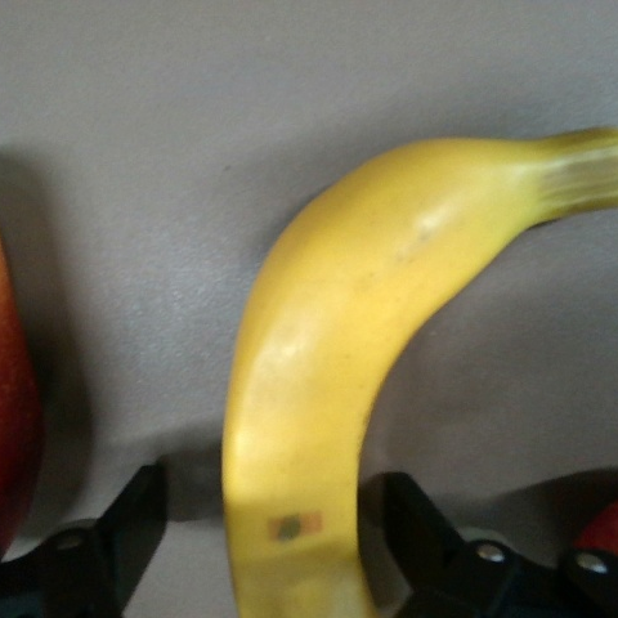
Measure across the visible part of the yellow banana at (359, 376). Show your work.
Actual size ≈ 11.1 cm
Edge pixels: (232, 573), (511, 141)
Size in the image = √((511 − 232)² + (573 − 141)²) = 514 px
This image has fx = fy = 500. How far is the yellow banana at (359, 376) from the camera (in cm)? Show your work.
Distance from the camera = focal length × actual size / size in the image = 500 × 11.1 / 514 = 10.8 cm
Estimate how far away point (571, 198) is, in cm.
10.6
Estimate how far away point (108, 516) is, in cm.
12.4
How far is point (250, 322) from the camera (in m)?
0.11
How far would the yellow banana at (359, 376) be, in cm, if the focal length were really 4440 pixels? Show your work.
Distance from the camera = focal length × actual size / size in the image = 4440 × 11.1 / 514 = 95.9 cm
